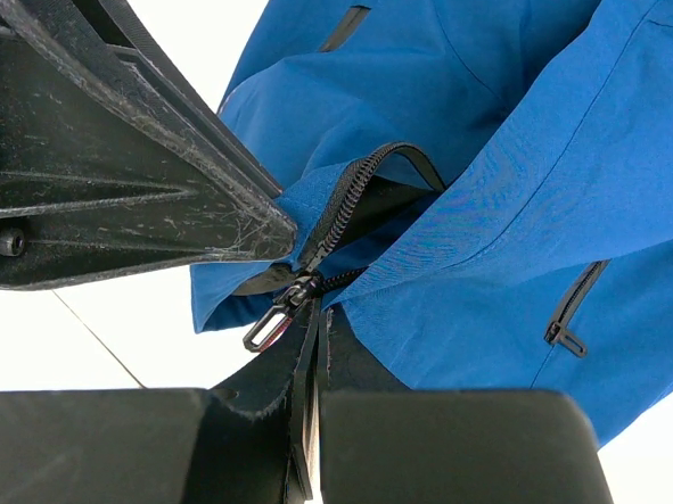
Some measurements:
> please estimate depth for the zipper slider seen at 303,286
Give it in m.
Around 0.147 meters.
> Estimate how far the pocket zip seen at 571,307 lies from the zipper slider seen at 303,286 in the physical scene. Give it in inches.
roughly 8.6 inches
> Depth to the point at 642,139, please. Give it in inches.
It's about 8.5 inches away.
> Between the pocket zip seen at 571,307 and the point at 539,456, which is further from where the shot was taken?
That would be the pocket zip seen at 571,307.
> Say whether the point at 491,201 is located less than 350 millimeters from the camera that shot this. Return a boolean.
True
